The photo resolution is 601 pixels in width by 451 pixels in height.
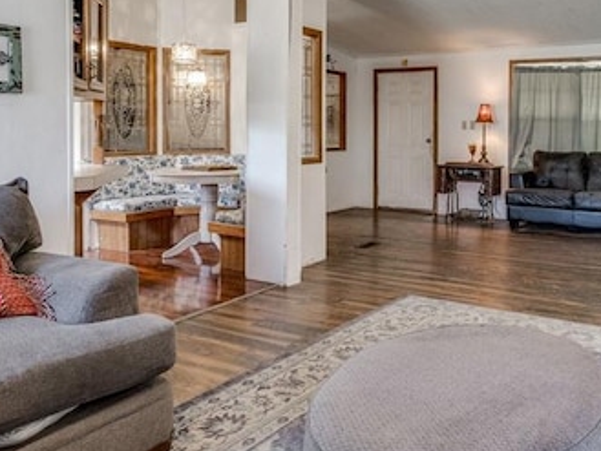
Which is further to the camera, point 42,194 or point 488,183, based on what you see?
point 488,183

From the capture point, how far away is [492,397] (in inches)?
61.3

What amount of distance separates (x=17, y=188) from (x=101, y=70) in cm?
187

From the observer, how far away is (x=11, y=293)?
7.66ft

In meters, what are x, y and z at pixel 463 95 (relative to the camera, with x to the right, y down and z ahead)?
(2.21, -1.76, 7.84)

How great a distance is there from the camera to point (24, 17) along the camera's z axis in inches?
124

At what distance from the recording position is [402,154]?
8.51 metres

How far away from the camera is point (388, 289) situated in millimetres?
4314

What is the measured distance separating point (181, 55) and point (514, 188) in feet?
12.9

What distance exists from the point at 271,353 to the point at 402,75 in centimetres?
610

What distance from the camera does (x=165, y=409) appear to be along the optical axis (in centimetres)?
223

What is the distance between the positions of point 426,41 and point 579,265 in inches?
150

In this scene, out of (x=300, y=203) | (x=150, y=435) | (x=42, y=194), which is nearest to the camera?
(x=150, y=435)

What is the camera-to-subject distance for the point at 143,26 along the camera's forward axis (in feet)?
21.3

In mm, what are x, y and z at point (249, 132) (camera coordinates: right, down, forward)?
(-360, -703, 4580)

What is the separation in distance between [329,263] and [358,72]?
4.41 metres

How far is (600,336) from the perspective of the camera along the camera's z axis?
123 inches

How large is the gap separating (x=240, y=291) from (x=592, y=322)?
2.36 metres

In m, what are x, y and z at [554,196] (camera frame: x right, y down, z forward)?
(2.84, -0.32, 6.35)

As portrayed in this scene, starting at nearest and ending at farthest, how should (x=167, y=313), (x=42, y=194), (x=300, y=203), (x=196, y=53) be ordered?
(x=42, y=194) < (x=167, y=313) < (x=300, y=203) < (x=196, y=53)

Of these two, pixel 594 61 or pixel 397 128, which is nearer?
pixel 594 61

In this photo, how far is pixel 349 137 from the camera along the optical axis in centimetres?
880

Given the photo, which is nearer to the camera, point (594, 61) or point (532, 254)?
point (532, 254)
